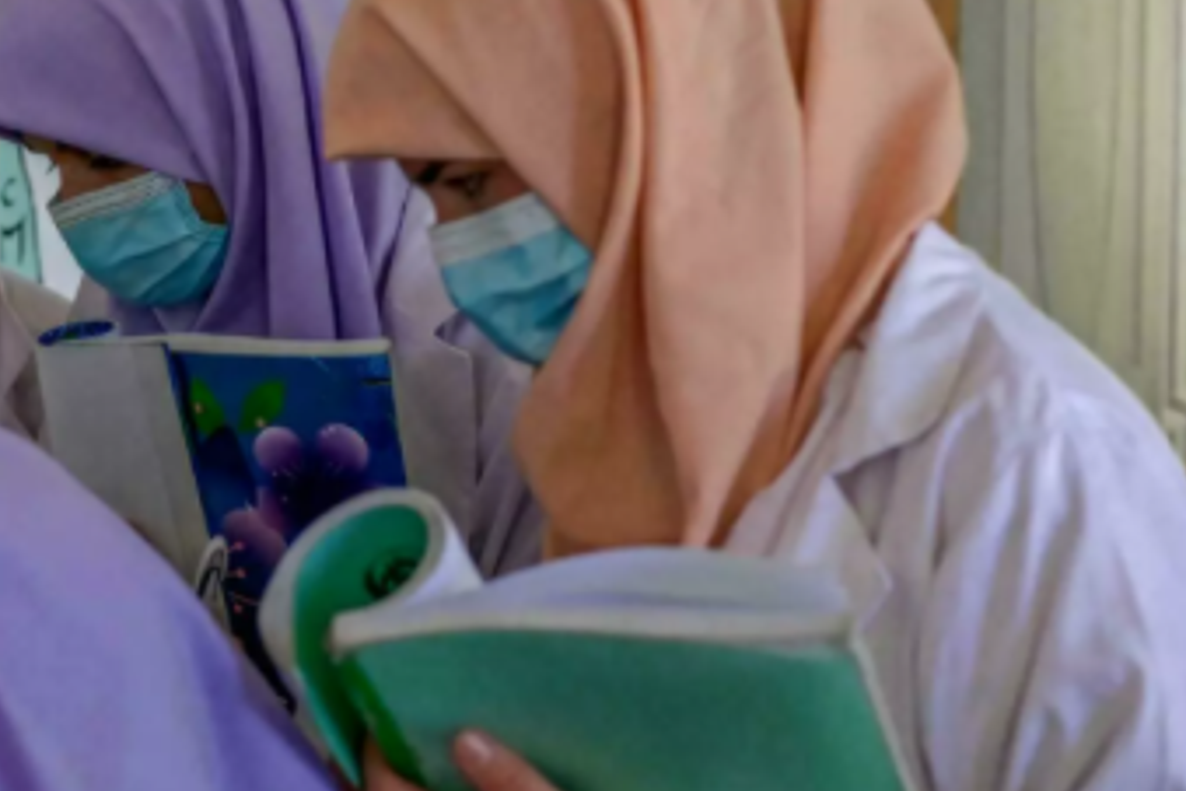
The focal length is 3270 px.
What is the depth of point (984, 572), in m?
1.316
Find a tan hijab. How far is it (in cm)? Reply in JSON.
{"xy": [669, 131], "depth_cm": 140.7}
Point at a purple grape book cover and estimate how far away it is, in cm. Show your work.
Location: (281, 449)
Opposite edges: (229, 624), (330, 358)
Size in pixels = √((330 − 229)² + (624 − 358)²) = 285 px
Physical size ≈ 14.6 cm
Depth = focal length × physical size ÷ size in pixels = 3270 × 14.6 ÷ 285 = 167.5 cm
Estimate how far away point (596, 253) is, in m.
1.445
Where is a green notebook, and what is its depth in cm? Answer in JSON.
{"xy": [627, 722], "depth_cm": 127.0}
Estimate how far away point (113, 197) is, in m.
1.797
